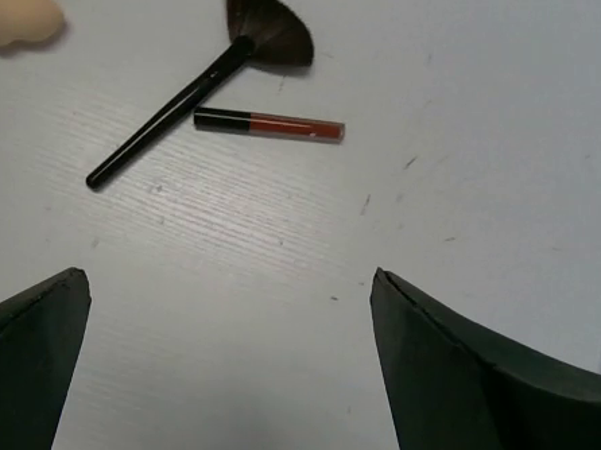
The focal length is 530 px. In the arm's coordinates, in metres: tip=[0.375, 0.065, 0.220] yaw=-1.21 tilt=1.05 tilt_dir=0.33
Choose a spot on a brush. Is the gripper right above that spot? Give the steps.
Brush: pixel (267, 34)
Going straight down, the gripper lands at: (227, 296)
Offset right in the image ~ 0.025 m
Offset up in the image ~ 0.181 m
Image right, in the arm's axes = (cos(yaw), sin(yaw)) = (cos(-1.21), sin(-1.21)) = (0.353, -0.936)
Image up, in the arm's axes = (-sin(yaw), cos(yaw)) = (0.936, 0.353)
Move = offset right * image right + offset up * image up = 0.025 * (0.353, -0.936) + 0.181 * (0.936, 0.353) = (0.178, 0.040) m
New position = tip + move = (0.375, 0.065) + (0.178, 0.040) = (0.553, 0.105) m
Distance to move = sqrt(0.178**2 + 0.040**2) = 0.182 m
Lined up (within 0.02 m)? 0.182 >= 0.02, so no
